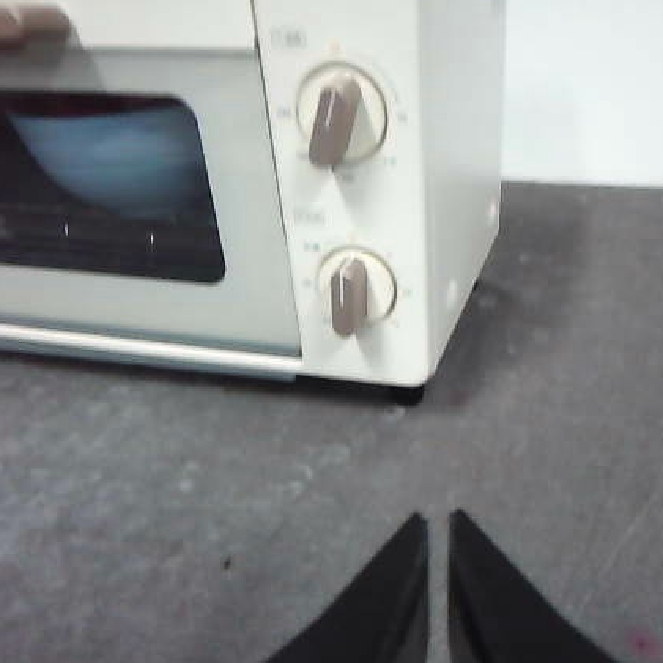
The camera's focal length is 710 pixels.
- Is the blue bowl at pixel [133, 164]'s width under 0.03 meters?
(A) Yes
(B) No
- B
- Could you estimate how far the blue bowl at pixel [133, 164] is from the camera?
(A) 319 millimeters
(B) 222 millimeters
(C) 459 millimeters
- A
